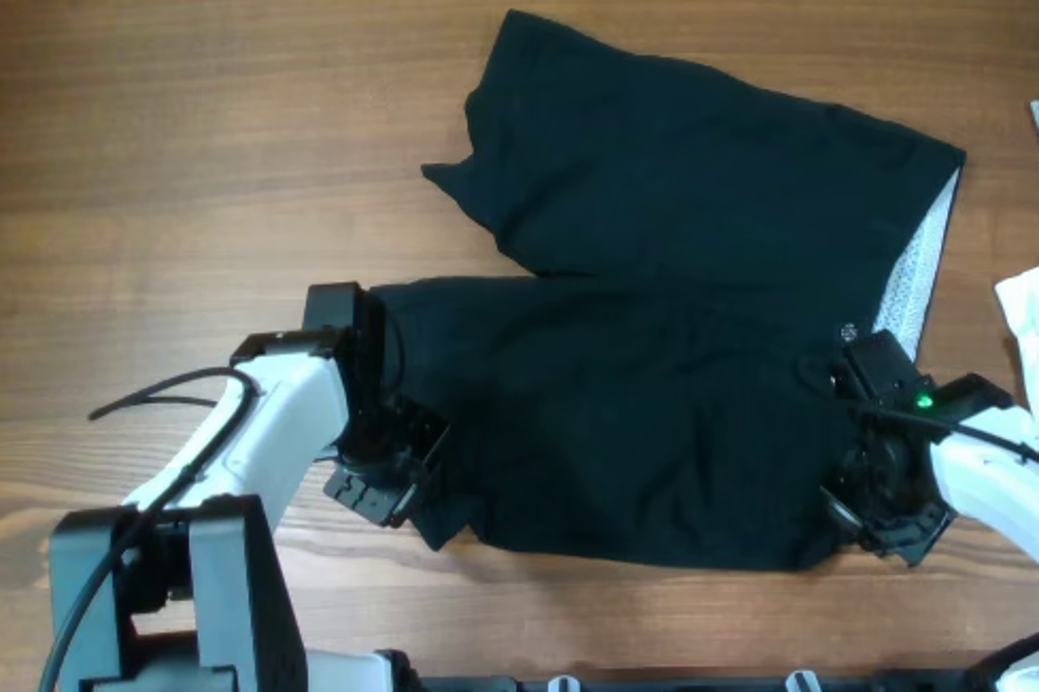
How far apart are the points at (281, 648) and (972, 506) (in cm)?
40.1
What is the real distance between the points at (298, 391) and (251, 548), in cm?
15.9
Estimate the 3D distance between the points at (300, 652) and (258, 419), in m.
0.134
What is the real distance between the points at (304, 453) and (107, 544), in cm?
14.6
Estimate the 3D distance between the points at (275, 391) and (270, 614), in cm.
16.3
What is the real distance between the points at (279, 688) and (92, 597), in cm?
9.2
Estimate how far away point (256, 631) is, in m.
0.436
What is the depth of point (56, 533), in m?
0.439
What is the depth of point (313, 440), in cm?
59.0
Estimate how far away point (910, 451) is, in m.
0.645
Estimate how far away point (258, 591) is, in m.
0.440
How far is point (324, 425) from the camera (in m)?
0.605
